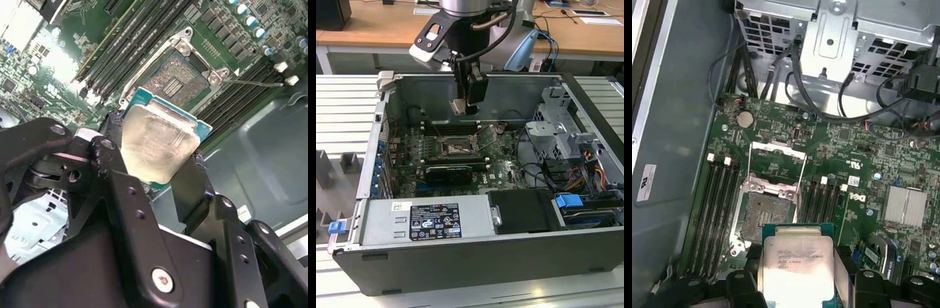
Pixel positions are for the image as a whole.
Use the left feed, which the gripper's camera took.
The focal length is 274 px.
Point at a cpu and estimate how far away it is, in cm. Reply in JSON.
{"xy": [159, 148], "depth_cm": 14.7}
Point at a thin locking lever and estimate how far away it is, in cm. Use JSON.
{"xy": [252, 82], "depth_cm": 28.1}
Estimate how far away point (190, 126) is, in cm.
14.2
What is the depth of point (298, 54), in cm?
26.6
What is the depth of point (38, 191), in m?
0.098
